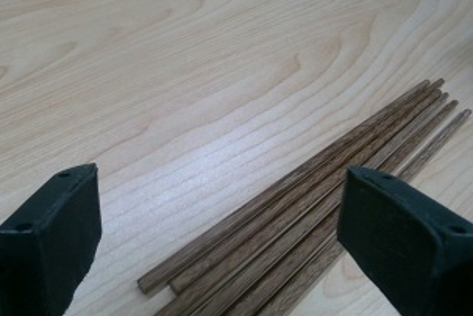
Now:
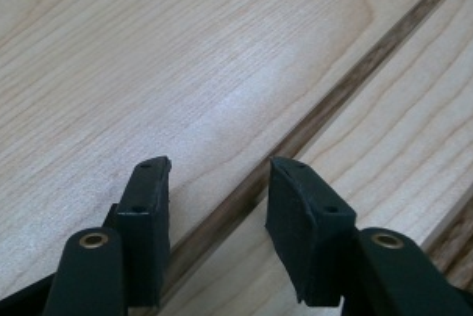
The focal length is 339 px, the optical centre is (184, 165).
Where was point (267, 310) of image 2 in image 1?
[228, 189]
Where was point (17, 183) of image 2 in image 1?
[93, 118]
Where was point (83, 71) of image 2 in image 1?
[134, 71]
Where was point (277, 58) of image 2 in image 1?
[244, 79]
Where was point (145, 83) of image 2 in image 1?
[169, 81]
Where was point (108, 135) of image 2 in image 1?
[146, 102]
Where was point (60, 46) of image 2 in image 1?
[122, 58]
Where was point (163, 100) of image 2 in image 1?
[178, 90]
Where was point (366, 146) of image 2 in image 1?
[289, 124]
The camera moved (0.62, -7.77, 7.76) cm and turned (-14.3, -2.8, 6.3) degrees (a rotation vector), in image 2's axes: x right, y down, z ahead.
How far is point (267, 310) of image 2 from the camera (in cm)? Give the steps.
In image 1: (228, 189)
Lens distortion: small
With the camera's turn undone = (228, 189) rotated by (14.3, 2.8, -6.3) degrees = (244, 98)
Parallax in y = 98 - 310 = -212 px
Pixels from centre = 98 - 165 = -67 px
Depth = (focal length * move down - pixels from centre * move ahead) / parallax = (339 * (-7.77) - (-67) * 7.76) / (-212) = (-2634.03 - (-519.92)) / (-212) = -2114.11 / (-212) = 10.0 cm
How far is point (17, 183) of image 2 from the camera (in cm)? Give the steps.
In image 1: (93, 118)
Lens distortion: small
With the camera's turn undone = (93, 118) rotated by (14.3, 2.8, -6.3) degrees = (96, 38)
Parallax in y = 38 - 183 = -145 px
Pixels from centre = 38 - 165 = -127 px
Depth = (focal length * move down - pixels from centre * move ahead) / parallax = (339 * (-7.77) - (-127) * 7.76) / (-145) = (-2634.03 - (-985.52)) / (-145) = -1648.51 / (-145) = 11.4 cm
